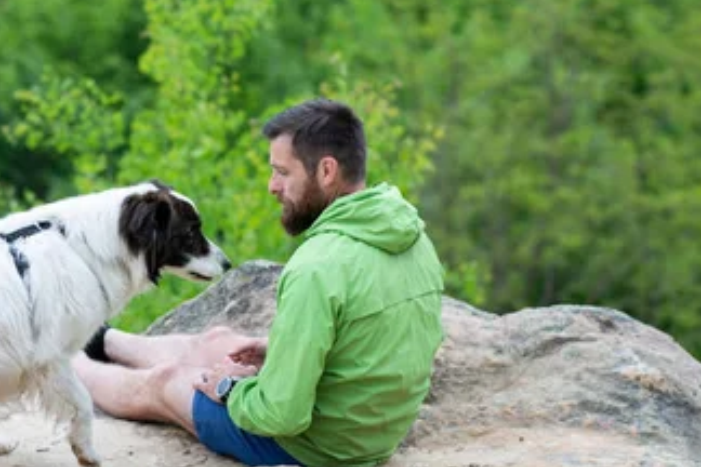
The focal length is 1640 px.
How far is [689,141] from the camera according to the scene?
30.3 metres

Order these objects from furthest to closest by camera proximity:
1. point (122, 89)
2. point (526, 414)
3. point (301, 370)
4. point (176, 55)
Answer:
point (122, 89), point (176, 55), point (526, 414), point (301, 370)

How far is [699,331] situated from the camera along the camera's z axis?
29.6 meters

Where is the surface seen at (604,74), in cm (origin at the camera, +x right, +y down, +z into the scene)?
(485, -304, 3169)

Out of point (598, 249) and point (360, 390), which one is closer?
point (360, 390)

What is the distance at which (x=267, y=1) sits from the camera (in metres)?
18.1

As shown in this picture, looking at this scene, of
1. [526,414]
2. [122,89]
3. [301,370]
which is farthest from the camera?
[122,89]

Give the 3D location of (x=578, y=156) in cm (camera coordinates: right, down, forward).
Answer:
(424, -143, 3081)

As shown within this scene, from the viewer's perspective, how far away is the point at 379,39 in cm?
3221

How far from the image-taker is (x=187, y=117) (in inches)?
702

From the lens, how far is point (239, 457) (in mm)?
7199

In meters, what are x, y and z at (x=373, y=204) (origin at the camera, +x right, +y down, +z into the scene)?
(0.09, -0.12, 6.78)

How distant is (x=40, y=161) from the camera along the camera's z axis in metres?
25.8

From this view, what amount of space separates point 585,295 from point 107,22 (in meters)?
10.0

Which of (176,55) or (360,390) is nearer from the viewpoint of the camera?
(360,390)

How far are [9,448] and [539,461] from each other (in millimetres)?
2426

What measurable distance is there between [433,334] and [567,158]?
24140mm

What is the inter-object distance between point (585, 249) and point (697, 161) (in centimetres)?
255

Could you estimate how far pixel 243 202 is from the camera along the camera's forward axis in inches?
668

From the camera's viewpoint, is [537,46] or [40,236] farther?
[537,46]

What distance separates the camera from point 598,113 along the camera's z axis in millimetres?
33442

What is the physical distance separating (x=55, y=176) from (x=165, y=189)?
58.9 ft

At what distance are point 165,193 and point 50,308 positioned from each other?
2.73 ft
